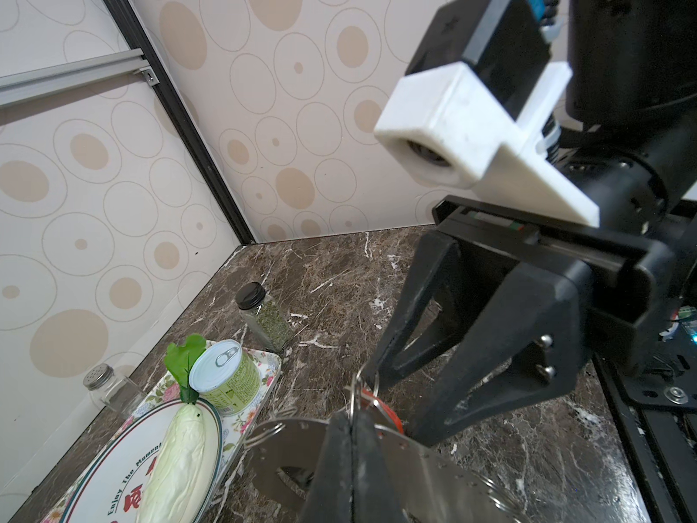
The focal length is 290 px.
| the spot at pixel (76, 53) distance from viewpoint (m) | 0.519 |
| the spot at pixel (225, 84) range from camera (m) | 0.623 |
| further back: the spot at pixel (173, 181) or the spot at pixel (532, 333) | spot at pixel (173, 181) |
